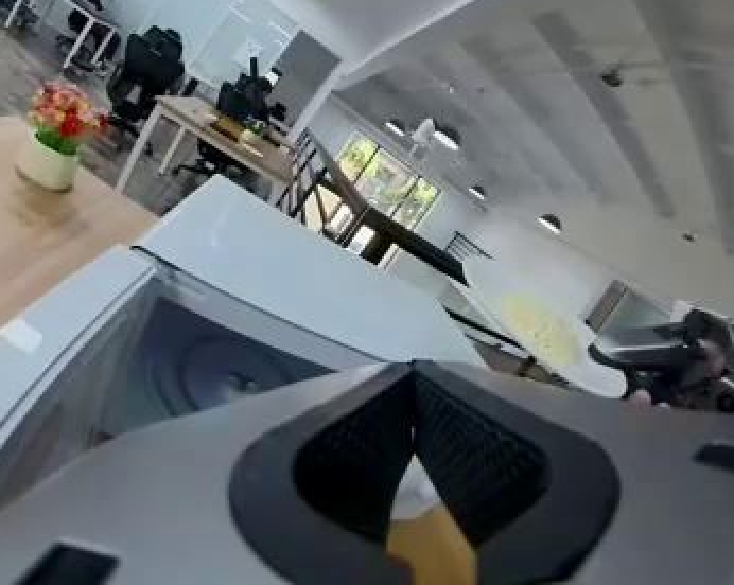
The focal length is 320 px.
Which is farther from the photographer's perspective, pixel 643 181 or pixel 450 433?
pixel 643 181

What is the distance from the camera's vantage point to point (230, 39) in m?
3.63

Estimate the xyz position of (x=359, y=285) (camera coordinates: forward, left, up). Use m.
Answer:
(0.420, 0.010, 0.009)

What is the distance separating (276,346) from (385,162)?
5776 mm

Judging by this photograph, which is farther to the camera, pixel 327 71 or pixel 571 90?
pixel 327 71

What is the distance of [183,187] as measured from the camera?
8.468ft

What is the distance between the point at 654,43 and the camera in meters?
1.49

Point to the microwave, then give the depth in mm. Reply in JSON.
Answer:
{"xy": [177, 363], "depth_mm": 403}

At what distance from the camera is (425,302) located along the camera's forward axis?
21.54 inches

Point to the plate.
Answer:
(537,327)

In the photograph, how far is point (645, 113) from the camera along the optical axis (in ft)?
7.45

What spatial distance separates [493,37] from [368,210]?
352.6 centimetres

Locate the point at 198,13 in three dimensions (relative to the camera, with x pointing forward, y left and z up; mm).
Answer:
(3271, 2632, 3806)

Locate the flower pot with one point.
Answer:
(54,130)

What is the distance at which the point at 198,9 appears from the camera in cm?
323.5

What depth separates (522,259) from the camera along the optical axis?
5.97 meters

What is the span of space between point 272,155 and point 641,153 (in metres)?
4.23

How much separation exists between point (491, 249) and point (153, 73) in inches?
235.56

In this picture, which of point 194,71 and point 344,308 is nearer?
point 344,308

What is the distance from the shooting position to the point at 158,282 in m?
0.22
